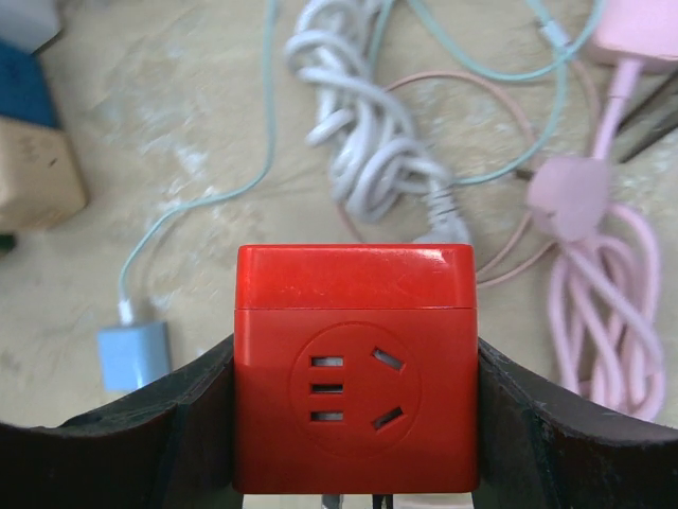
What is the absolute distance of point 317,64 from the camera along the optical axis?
9.22 inches

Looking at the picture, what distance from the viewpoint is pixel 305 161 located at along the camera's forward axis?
0.286 m

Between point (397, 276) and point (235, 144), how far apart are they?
0.222 m

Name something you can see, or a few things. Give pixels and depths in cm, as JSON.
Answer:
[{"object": "red socket cube", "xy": [355, 371], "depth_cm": 10.6}]

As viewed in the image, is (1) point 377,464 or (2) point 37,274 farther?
(2) point 37,274

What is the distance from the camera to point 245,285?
0.111 meters

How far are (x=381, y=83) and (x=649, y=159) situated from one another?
14.9 cm

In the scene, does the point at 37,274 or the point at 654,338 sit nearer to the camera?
the point at 654,338

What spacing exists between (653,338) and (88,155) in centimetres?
37.1

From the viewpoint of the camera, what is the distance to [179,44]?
12.14 inches

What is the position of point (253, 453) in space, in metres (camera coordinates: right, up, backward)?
(-0.019, -0.046, -0.106)

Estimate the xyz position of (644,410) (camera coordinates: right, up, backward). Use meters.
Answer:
(0.150, -0.077, -0.215)

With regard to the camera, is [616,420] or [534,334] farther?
[534,334]

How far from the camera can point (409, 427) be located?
0.344 feet

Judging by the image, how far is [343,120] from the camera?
0.766 ft

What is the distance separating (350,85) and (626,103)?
14.1 cm

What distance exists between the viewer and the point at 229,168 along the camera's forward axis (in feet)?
0.996

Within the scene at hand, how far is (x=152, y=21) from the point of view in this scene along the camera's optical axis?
31.4cm
